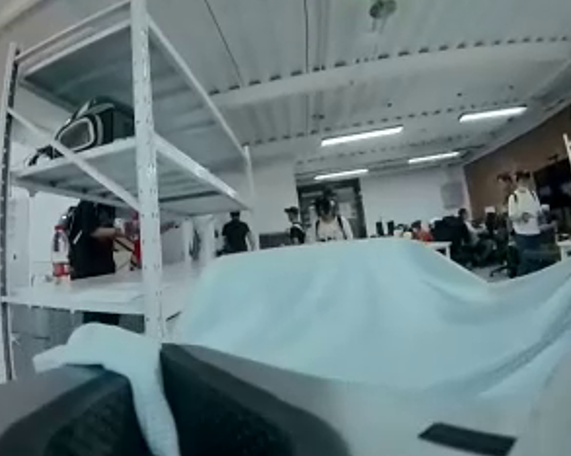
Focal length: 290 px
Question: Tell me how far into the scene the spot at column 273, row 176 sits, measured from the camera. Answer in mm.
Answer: Approximately 5968 mm.

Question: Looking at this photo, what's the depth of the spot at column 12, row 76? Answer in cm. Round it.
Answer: Close to 67 cm.

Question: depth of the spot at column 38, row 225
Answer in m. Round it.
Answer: I'd say 3.98 m.

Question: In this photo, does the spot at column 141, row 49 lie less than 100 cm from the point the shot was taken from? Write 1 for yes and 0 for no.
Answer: 1

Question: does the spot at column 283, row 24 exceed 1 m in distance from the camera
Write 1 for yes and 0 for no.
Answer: 1

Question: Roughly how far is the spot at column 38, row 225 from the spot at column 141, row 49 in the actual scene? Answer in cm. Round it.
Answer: Around 521 cm.

